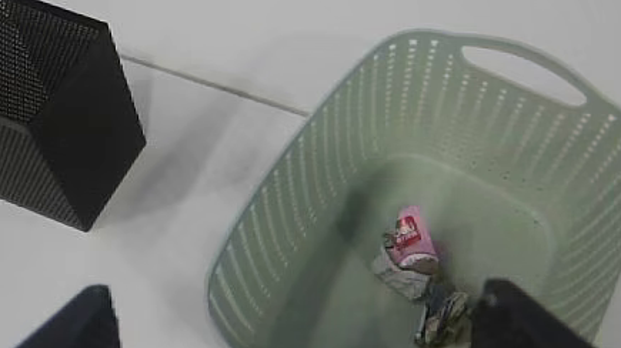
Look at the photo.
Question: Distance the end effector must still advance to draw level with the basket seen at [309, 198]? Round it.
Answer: 24 cm

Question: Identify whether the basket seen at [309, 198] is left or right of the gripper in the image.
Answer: right

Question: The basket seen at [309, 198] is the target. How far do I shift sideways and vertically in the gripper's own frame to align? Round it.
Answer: right by 1 cm; down by 11 cm

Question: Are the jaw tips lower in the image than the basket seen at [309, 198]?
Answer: yes

